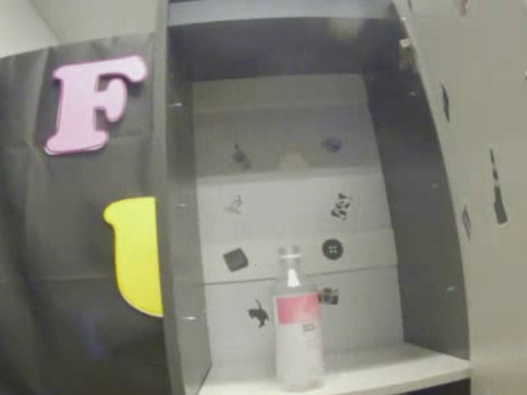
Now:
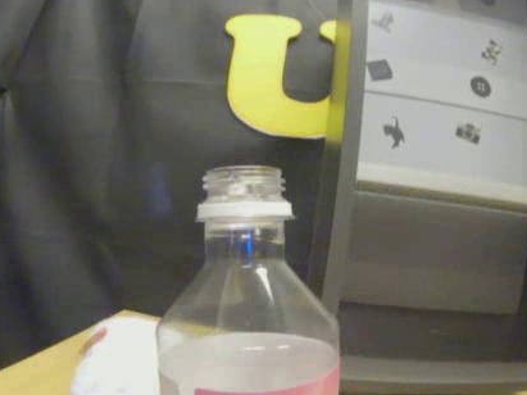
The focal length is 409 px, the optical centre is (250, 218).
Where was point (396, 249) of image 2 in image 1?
out of view
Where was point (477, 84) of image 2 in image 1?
[329, 247]
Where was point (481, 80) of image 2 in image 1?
[333, 242]
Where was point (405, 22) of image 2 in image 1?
[253, 199]
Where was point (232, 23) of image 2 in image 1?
[109, 211]
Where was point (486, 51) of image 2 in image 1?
[336, 208]
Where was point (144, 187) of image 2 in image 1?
[69, 372]
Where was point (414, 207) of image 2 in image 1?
hidden
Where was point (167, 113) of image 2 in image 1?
[71, 306]
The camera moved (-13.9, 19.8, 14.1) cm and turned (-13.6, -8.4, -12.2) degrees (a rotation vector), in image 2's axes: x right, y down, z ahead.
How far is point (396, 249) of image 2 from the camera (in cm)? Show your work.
Same point in image 1: out of view, so can't triangulate
Depth by eye ~ 61.8 cm
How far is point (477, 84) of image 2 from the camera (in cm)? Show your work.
Same point in image 1: (329, 247)
Lens distortion: too large to triangulate
Depth by eye ~ 62.4 cm
